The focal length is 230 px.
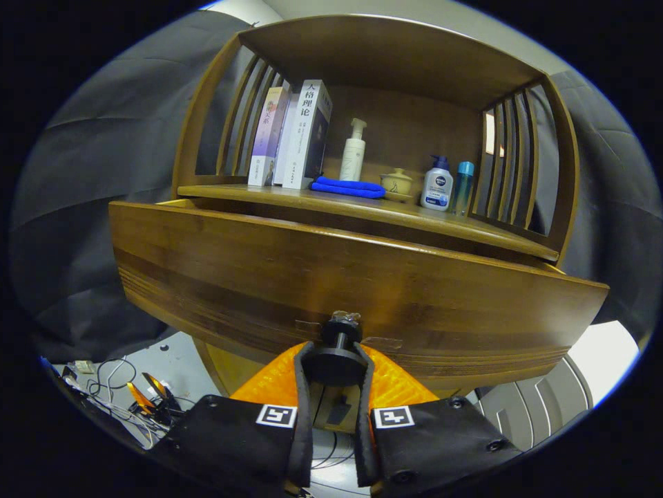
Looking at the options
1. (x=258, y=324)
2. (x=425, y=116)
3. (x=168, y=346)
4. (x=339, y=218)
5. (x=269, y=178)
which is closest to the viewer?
(x=258, y=324)

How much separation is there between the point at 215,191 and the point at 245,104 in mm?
280

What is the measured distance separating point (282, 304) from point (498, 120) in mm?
611

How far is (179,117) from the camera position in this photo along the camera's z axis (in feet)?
1.98

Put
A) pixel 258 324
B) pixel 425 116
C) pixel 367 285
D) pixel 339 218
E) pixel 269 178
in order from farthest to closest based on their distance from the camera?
pixel 425 116 → pixel 269 178 → pixel 339 218 → pixel 258 324 → pixel 367 285

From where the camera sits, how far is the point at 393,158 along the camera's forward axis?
51.4cm

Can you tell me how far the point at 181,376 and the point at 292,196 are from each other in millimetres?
901

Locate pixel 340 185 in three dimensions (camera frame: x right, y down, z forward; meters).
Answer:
(0.015, -0.136, 0.403)

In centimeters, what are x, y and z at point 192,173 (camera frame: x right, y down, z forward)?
(-21.3, -13.5, 28.0)

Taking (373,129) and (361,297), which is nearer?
(361,297)

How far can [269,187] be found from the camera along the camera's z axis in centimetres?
36.3

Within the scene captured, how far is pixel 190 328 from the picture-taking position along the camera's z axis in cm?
18.0

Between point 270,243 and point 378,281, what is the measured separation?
73 mm

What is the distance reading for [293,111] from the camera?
1.196 feet

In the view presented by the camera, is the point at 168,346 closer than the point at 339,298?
No

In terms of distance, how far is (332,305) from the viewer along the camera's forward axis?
0.14 meters

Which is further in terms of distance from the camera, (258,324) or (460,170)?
(460,170)

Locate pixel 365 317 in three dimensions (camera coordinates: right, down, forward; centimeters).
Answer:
(2.3, 5.2, 14.3)

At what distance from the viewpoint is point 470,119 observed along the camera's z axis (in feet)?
1.40

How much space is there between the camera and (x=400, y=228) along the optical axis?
23.1 centimetres

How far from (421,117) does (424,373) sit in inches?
24.56

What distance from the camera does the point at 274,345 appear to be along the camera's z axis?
165 millimetres

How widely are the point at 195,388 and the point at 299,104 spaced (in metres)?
1.02
